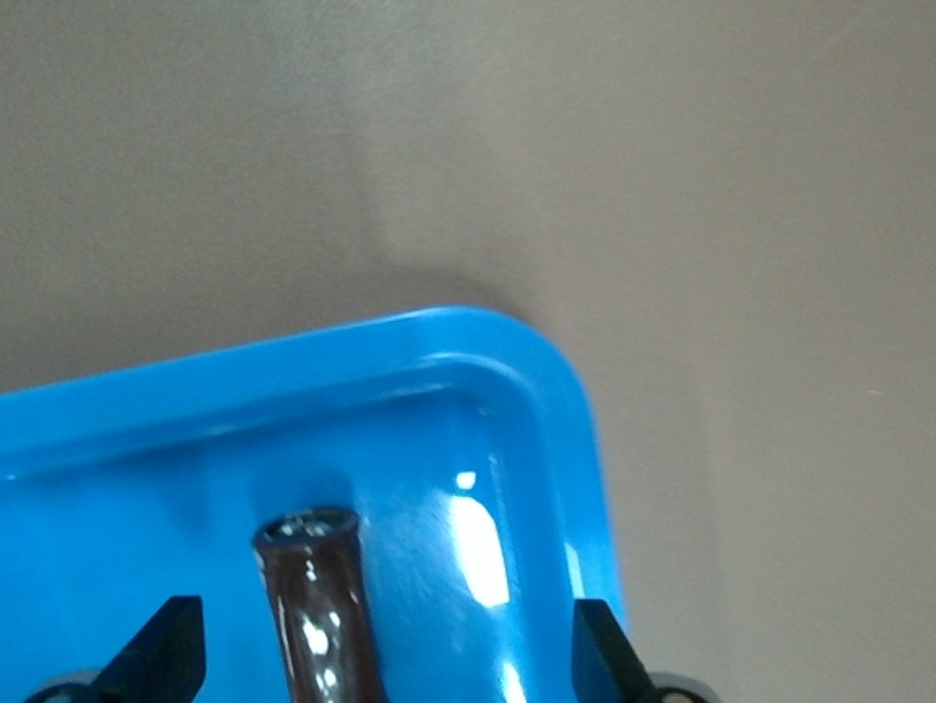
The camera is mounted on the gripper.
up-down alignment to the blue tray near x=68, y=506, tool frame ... Up 0.029m.
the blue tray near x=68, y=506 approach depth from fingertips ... 0.018m.
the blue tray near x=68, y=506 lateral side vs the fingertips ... Left.
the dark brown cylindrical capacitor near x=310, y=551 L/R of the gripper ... Left.
